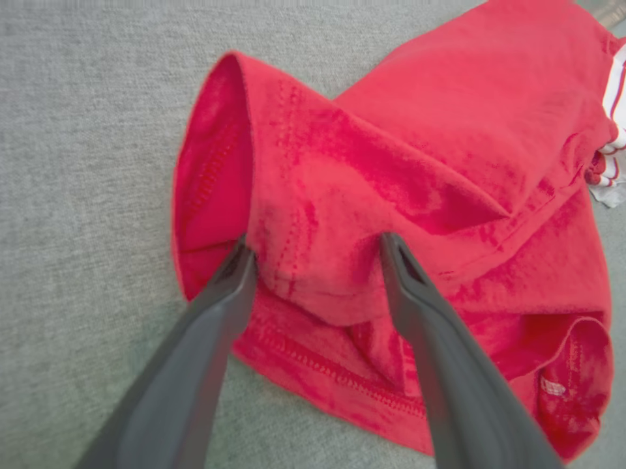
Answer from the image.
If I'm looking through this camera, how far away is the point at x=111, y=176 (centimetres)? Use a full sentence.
The distance between the lens and the point at x=111, y=176 is 10.3 cm.
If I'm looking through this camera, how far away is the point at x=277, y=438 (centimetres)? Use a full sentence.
From where the picture was taken, the point at x=277, y=438 is about 10.3 cm away.
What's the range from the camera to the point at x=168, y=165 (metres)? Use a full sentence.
In camera coordinates, the point at x=168, y=165 has a depth of 0.111 m.
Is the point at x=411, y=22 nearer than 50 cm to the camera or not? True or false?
true
